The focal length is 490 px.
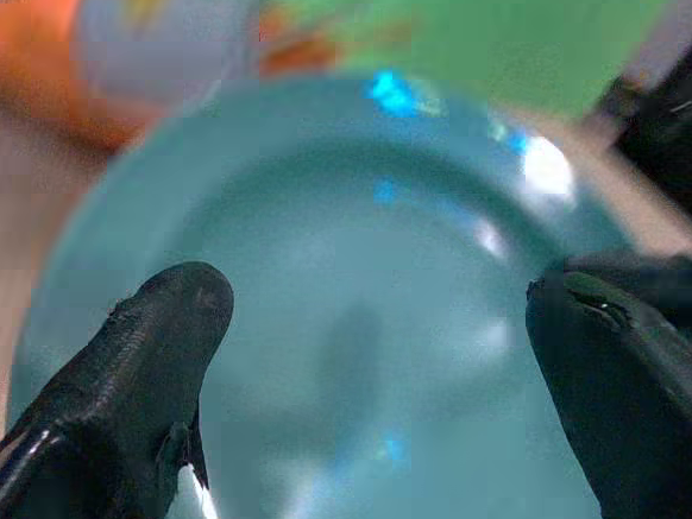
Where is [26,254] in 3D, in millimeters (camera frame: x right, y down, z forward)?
(-124, -2, 187)

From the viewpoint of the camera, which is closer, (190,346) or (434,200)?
(190,346)

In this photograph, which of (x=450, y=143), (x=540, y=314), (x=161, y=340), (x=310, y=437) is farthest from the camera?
(x=450, y=143)

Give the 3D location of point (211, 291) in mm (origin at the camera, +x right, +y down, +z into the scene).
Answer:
(-25, 6, 92)

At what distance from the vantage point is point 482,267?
0.20m

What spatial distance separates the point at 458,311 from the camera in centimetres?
18.9

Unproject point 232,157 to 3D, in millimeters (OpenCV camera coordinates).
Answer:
(-42, -38, 179)

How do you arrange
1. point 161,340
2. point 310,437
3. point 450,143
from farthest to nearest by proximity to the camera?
1. point 450,143
2. point 310,437
3. point 161,340

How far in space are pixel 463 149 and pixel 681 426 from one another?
16.3 centimetres

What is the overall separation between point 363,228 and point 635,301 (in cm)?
11.3

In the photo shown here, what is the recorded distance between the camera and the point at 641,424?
6.9 cm

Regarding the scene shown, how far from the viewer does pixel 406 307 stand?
18.2cm

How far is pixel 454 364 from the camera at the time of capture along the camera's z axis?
180 mm

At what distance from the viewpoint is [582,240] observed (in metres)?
0.20

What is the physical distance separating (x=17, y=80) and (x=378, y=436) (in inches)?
8.06

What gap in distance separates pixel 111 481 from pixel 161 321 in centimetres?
2.2

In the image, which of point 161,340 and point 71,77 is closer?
point 161,340

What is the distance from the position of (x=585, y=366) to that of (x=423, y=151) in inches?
5.58

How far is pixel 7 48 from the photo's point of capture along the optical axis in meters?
0.21

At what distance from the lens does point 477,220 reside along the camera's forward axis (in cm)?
21.5

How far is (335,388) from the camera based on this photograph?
164mm

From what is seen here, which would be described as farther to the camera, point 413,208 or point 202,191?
point 413,208

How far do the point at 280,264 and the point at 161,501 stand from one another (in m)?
0.10
